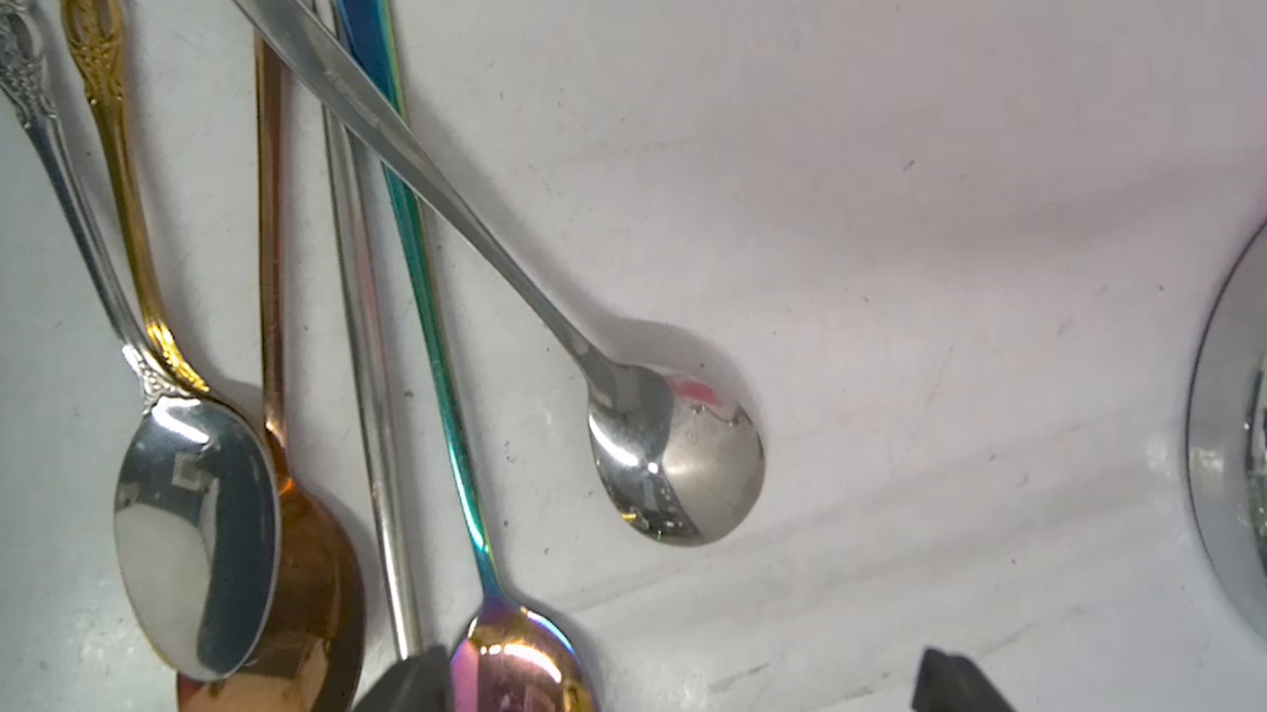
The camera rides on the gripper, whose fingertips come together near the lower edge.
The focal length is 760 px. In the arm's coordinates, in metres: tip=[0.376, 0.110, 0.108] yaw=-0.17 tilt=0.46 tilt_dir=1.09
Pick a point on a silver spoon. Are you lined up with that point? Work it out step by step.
Silver spoon: pixel (678, 451)
Where the gripper would land: (632, 481)
Error right in the image ≈ 0.011 m
Error up in the image ≈ 0.006 m
Image right, in the arm's axes = (cos(yaw), sin(yaw)) = (cos(-0.17), sin(-0.17)) = (0.986, -0.169)
Image up, in the arm's axes = (-sin(yaw), cos(yaw)) = (0.169, 0.986)
Move = error right × image right + error up × image up = 0.011 × (0.986, -0.169) + 0.006 × (0.169, 0.986) = (0.012, 0.004) m
Target = tip + move = (0.376, 0.110) + (0.012, 0.004) = (0.388, 0.114) m
Length of the move = √(0.012² + 0.004²) = 0.013 m
Lined up (within 0.02 m)? 0.013 < 0.02, so yes
